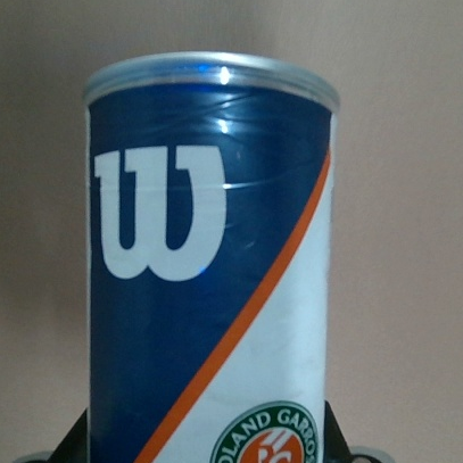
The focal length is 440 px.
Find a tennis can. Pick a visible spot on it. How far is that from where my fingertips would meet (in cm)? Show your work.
Where the fingertips would meet: at (209, 421), depth: about 16.4 cm
Tennis can: at (214, 272), depth: about 9.8 cm
Ahead = object depth - fingertip depth = 9.8 - 16.4 = -6.6 cm
Right of the fingertips: about 0.6 cm
Down from the fingertips: about -5.7 cm
Straight-line distance = sqrt(ahead^2 + right^2 + down^2) = sqrt((-6.6)^2 + 0.6^2 + (-5.7)^2) = 8.7 cm
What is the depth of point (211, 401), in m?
0.099
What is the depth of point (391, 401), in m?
0.209
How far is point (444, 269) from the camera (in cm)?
21.7
